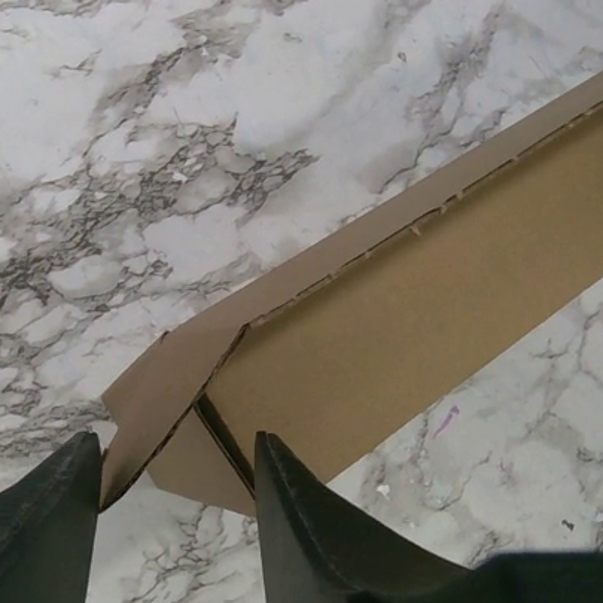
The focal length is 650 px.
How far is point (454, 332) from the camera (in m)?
0.202
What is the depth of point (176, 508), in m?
0.354
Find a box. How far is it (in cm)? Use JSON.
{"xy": [320, 356], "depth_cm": 19.0}
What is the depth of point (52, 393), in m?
0.348
